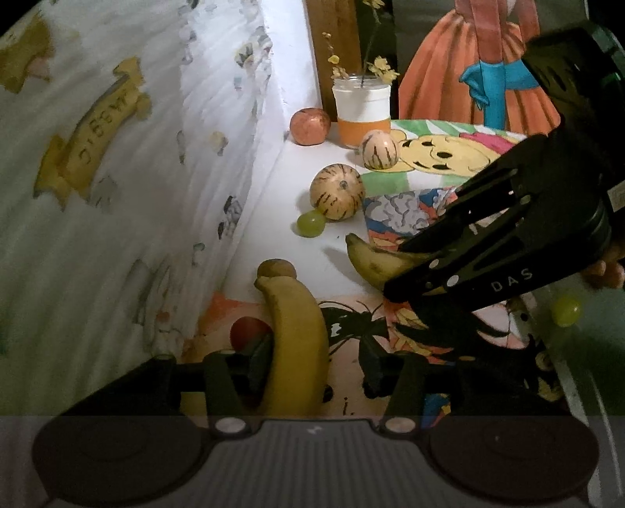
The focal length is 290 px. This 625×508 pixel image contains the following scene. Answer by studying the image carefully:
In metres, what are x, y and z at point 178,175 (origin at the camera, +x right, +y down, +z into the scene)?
(-0.068, -0.048, 0.129)

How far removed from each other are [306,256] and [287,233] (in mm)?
38

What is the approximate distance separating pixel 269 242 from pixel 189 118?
136 millimetres

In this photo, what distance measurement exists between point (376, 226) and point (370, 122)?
19.0 cm

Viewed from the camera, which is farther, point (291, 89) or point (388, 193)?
point (291, 89)

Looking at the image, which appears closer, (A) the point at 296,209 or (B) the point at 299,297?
(B) the point at 299,297

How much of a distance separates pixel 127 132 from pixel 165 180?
3.4 centimetres

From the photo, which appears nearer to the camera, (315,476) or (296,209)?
(315,476)

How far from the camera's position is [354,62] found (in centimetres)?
38.1

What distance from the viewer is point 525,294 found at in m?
0.172

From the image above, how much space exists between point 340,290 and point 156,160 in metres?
0.153

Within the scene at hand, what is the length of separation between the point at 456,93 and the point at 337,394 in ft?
2.400

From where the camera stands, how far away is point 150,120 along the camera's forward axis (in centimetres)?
10.0

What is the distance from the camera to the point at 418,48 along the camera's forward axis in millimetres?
492

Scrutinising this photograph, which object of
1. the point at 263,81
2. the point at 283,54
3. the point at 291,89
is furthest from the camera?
the point at 291,89

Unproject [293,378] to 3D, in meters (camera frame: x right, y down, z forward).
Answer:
(-0.010, 0.054, 0.139)

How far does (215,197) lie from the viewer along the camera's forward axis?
0.599 feet

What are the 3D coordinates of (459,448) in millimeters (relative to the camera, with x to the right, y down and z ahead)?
(30, 37, 46)

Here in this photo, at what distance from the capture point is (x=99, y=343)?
7.6cm

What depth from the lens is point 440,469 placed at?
42 mm

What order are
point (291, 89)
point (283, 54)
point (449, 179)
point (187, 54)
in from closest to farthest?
1. point (187, 54)
2. point (449, 179)
3. point (283, 54)
4. point (291, 89)

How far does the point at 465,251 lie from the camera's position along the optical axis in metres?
0.133

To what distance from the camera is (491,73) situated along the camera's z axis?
1.608 ft
